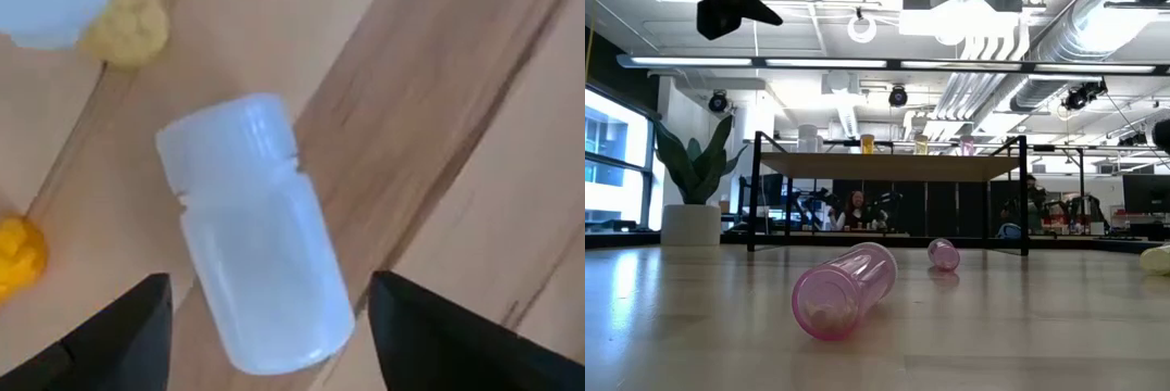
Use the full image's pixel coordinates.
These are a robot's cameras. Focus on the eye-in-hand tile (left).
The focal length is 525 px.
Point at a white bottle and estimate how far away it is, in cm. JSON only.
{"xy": [258, 236], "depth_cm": 10.4}
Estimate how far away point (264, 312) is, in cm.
10.4
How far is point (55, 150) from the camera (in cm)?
14.9
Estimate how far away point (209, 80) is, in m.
0.142
